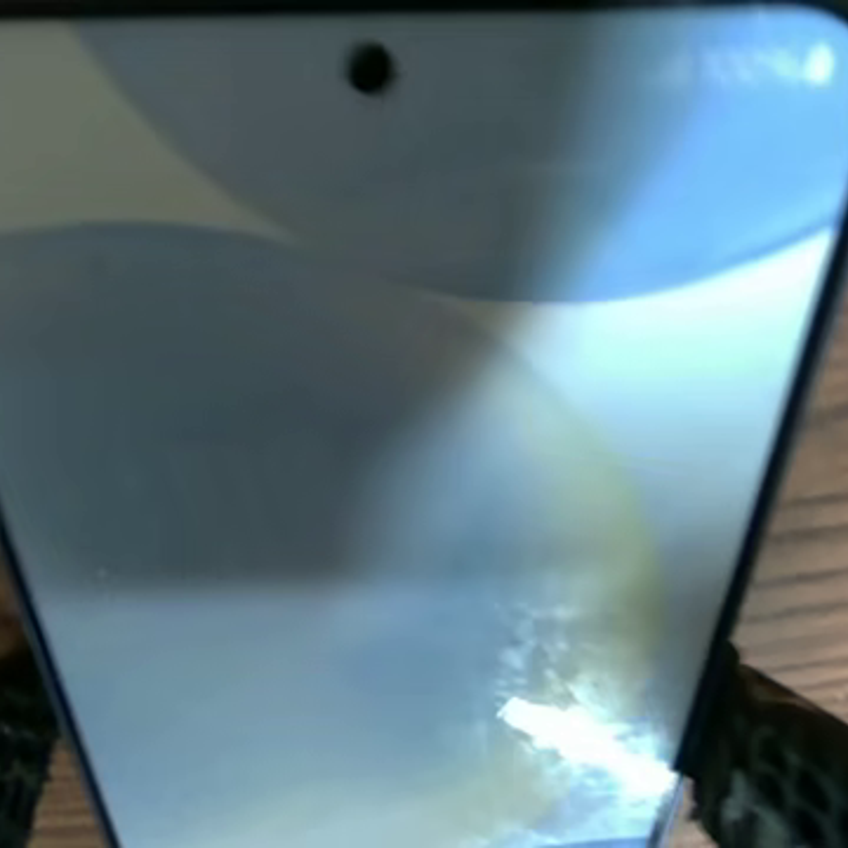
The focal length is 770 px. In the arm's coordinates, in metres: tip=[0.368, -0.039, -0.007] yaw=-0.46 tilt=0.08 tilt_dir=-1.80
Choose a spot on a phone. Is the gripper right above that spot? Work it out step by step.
Phone: at (373, 269)
Spot straight below the gripper: (376, 696)
Offset right in the picture ≈ -0.001 m
Offset up in the picture ≈ 0.059 m
Picture right, in the arm's axes = (cos(yaw), sin(yaw)) = (cos(-0.46), sin(-0.46)) = (0.896, -0.444)
Picture up, in the arm's axes = (-sin(yaw), cos(yaw)) = (0.444, 0.896)
Move = offset right × picture right + offset up × picture up = -0.001 × (0.896, -0.444) + 0.059 × (0.444, 0.896) = (0.025, 0.053) m
New position = tip + move = (0.368, -0.039) + (0.025, 0.053) = (0.393, 0.014) m
Distance to move = √(0.025² + 0.053²) = 0.059 m
Lined up (within 0.02 m)? 0.059 ≥ 0.02, so no
